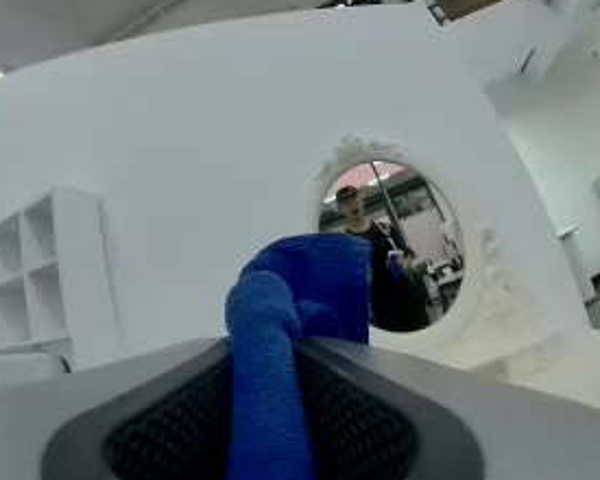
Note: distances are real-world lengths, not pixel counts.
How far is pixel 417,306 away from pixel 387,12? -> 1119 millimeters
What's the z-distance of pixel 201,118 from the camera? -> 1289 millimeters
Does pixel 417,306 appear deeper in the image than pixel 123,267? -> no
